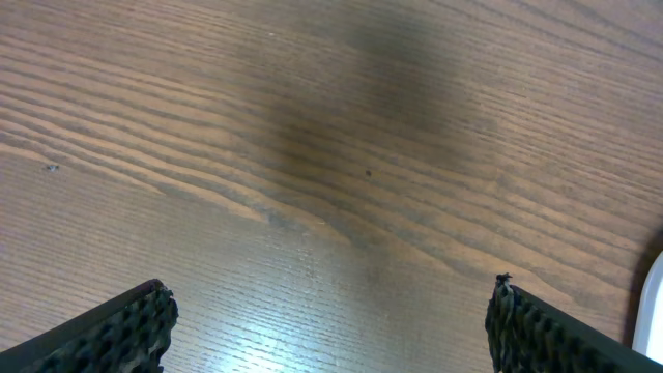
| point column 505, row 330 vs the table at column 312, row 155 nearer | point column 505, row 330 |
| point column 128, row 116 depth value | 9 inches |
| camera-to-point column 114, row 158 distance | 9 inches |
